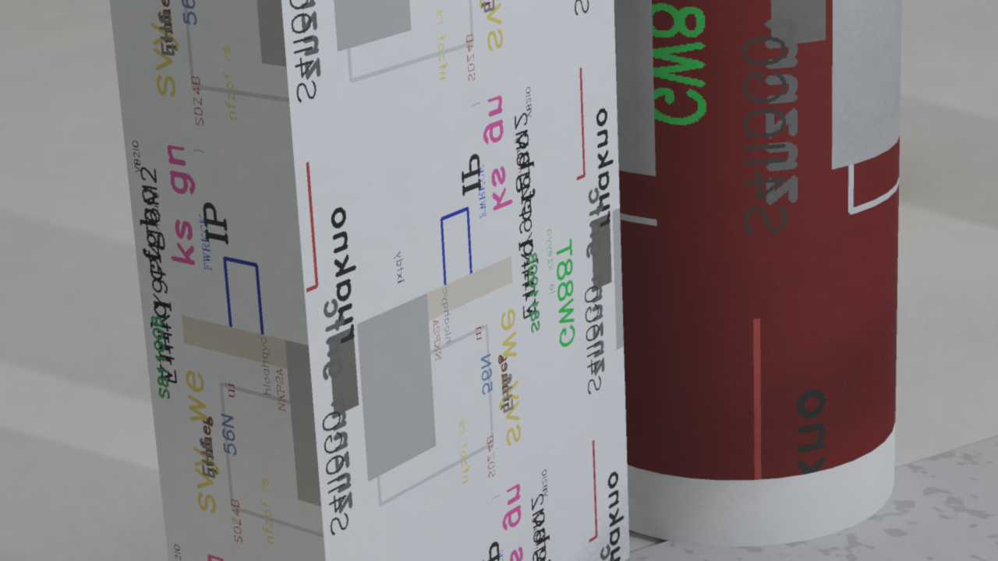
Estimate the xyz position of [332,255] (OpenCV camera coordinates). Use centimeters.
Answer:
(-2.6, -0.4, 32.7)

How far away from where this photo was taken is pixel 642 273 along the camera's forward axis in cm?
42.4

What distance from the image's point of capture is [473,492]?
0.367 m

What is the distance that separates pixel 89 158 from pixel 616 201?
0.419 meters

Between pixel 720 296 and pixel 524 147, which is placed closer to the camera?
pixel 524 147

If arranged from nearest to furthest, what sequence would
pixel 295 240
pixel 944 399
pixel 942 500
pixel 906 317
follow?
1. pixel 295 240
2. pixel 942 500
3. pixel 944 399
4. pixel 906 317

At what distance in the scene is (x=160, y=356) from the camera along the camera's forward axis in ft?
1.145

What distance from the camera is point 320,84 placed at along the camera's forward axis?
319mm

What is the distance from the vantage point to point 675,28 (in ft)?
1.324

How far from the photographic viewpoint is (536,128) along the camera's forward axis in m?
0.365

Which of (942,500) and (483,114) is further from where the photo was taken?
(942,500)

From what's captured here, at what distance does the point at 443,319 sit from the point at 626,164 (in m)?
0.081

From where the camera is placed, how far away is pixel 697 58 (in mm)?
404

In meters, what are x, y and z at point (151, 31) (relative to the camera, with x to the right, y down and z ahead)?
(-0.054, -0.039, 0.328)

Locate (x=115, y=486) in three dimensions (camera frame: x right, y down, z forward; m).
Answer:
(-0.088, 0.047, 0.483)

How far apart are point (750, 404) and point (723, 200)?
0.043 m

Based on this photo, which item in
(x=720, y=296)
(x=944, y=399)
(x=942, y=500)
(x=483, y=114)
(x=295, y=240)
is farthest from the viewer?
(x=944, y=399)

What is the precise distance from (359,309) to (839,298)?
0.127 m

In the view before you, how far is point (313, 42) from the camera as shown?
0.316 metres

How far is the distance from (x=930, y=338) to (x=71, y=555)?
23.3cm

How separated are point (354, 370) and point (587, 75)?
75 mm

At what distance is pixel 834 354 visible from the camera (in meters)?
0.427
